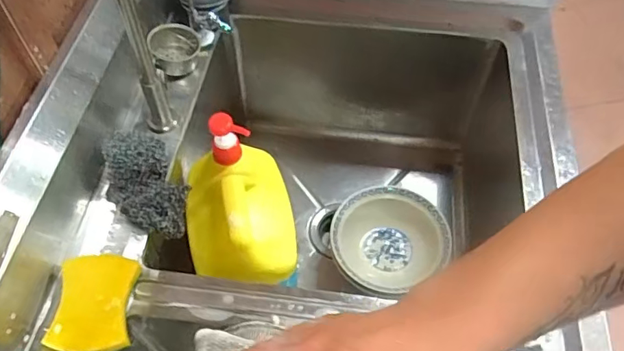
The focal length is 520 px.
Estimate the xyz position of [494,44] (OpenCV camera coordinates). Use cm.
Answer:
(28.4, -20.4, 80.2)

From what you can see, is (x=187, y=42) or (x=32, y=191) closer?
(x=32, y=191)

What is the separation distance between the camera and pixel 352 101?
967 mm

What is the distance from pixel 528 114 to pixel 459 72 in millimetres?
195

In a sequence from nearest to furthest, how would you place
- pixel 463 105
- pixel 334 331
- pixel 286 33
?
pixel 334 331 < pixel 286 33 < pixel 463 105

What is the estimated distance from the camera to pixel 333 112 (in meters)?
0.99

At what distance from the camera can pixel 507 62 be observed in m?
0.80

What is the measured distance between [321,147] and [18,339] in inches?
23.80

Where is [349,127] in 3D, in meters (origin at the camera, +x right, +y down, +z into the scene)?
(0.073, -0.095, 1.017)

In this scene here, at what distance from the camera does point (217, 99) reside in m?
0.98

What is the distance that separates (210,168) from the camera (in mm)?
683

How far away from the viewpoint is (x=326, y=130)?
1.03m

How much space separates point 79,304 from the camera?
0.54 m

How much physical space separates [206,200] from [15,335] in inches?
10.07

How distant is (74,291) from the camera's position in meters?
0.55

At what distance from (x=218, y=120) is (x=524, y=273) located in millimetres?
429

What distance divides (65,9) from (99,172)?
20.4 cm

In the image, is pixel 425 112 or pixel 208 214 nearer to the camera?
pixel 208 214

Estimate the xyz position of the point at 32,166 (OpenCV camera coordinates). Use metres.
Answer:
(-0.277, -0.009, 0.513)

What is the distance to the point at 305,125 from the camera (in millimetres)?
1024

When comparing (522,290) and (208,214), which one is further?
(208,214)

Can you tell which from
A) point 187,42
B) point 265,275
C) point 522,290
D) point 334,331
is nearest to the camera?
point 334,331

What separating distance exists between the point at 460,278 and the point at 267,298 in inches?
11.55
